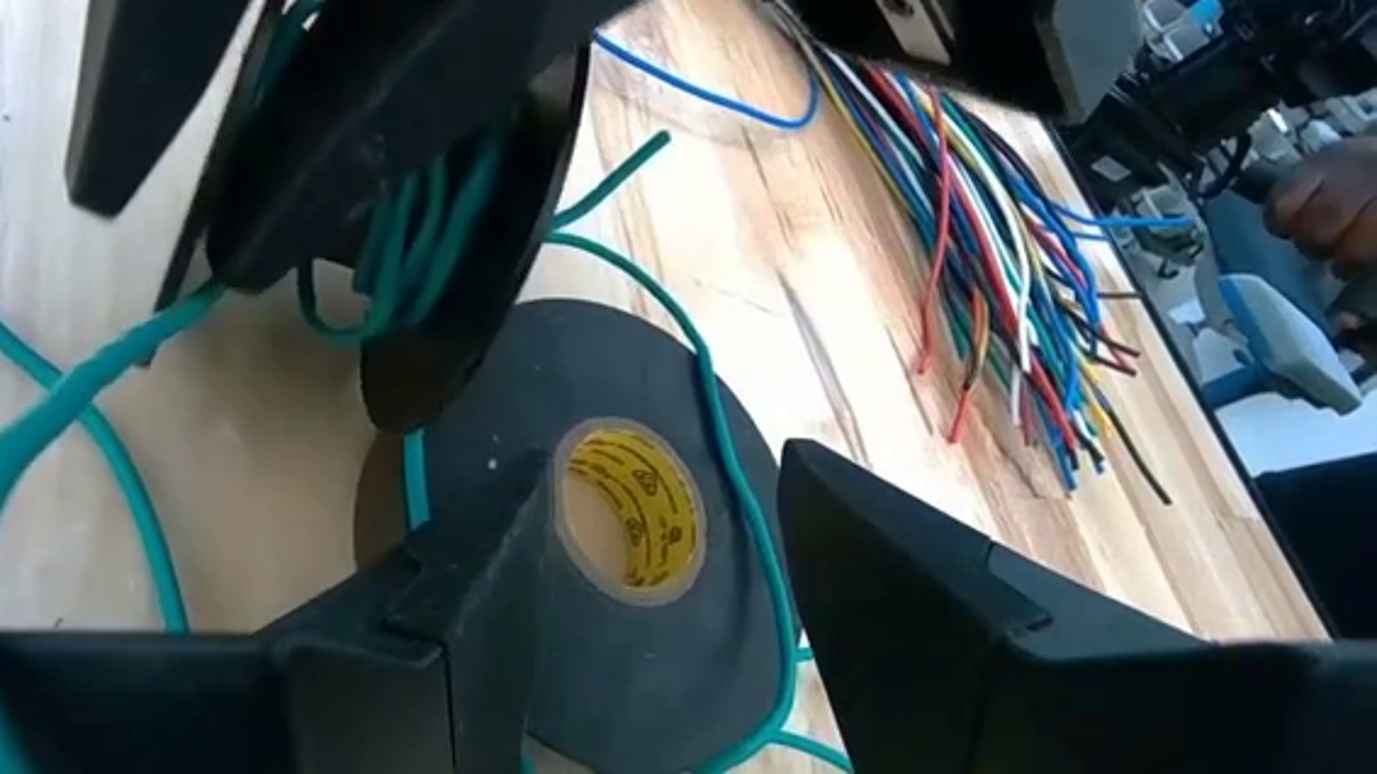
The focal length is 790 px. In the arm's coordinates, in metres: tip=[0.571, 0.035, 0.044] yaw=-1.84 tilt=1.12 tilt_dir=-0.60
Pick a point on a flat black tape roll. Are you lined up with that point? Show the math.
Flat black tape roll: pixel (636, 509)
Going straight down, the gripper lands at: (585, 543)
Error right in the picture ~ 0.009 m
Error up in the picture ~ 0.008 m
Picture right, in the arm's axes = (cos(yaw), sin(yaw)) = (cos(-1.84), sin(-1.84)) = (-0.266, -0.964)
Picture up, in the arm's axes = (-sin(yaw), cos(yaw)) = (0.964, -0.266)
Move = error right * picture right + error up * picture up = 0.009 * (-0.266, -0.964) + 0.008 * (0.964, -0.266) = (0.005, -0.011) m
New position = tip + move = (0.571, 0.035) + (0.005, -0.011) = (0.576, 0.024) m
Distance to move = sqrt(0.005**2 + (-0.011)**2) = 0.012 m
Lined up (within 0.02 m)? 0.012 < 0.02, so yes
